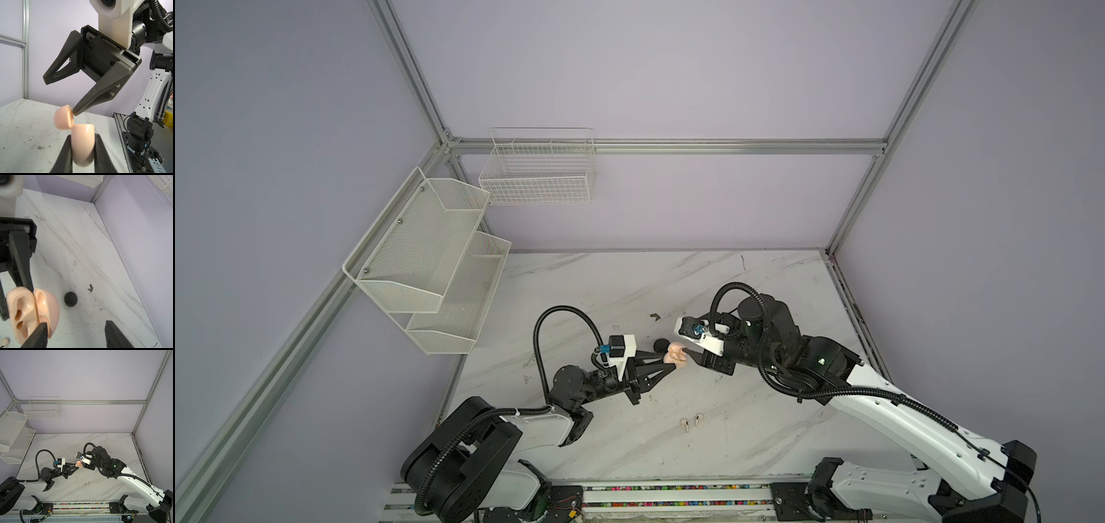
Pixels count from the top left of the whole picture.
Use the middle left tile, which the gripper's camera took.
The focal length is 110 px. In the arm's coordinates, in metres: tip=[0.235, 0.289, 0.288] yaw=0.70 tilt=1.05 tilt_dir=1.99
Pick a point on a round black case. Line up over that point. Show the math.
Round black case: at (70, 298)
Spot straight below the gripper: (34, 330)
Offset right in the picture ≈ 0.104 m
Offset up in the picture ≈ 0.090 m
Picture right, in the arm's axes = (cos(yaw), sin(yaw)) = (cos(0.70), sin(0.70)) = (0.765, 0.644)
Picture up, in the arm's axes = (-sin(yaw), cos(yaw)) = (-0.644, 0.765)
Move = offset right × picture right + offset up × picture up = 0.104 × (0.765, 0.644) + 0.090 × (-0.644, 0.765) = (0.022, 0.136) m
New position = tip + move = (0.235, 0.289) + (0.022, 0.136) = (0.257, 0.425) m
Distance to move = √(0.022² + 0.136²) = 0.138 m
Lined up before the move (within 0.02 m)? 0.138 ≥ 0.02, so no
